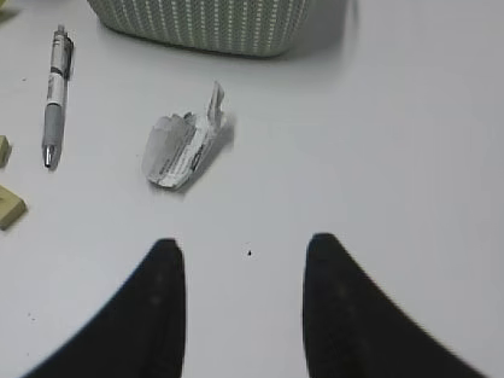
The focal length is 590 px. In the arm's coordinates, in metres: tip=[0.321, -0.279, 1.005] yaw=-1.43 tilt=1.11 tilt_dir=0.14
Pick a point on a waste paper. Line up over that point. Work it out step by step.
Waste paper: pixel (181, 146)
Going straight down, the gripper lands: below the picture
Gap right in the picture: about -0.040 m
Gap up in the picture: about 0.208 m
Picture right, in the arm's axes = (cos(yaw), sin(yaw)) = (cos(-1.43), sin(-1.43)) = (0.140, -0.990)
Picture up, in the arm's axes = (-sin(yaw), cos(yaw)) = (0.990, 0.140)
Move = gap right * picture right + gap up * picture up = -0.040 * (0.140, -0.990) + 0.208 * (0.990, 0.140) = (0.200, 0.069) m
New position = tip + move = (0.321, -0.279) + (0.200, 0.069) = (0.521, -0.210) m
Length of the move = sqrt(0.200^2 + 0.069^2) = 0.212 m
Lined up already (within 0.02 m)? 0.212 >= 0.02, so no
